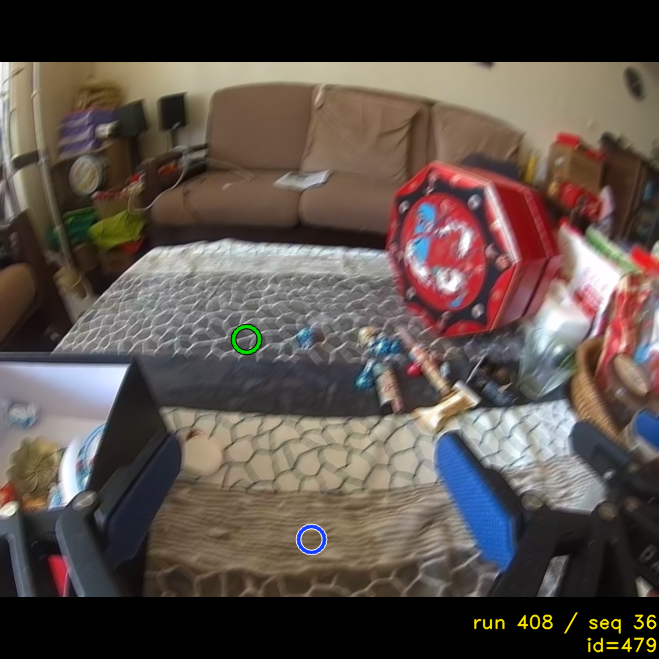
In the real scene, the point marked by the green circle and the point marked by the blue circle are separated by 0.293 m, point to point.
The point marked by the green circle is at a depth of 0.445 m.
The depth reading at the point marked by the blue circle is 0.237 m.
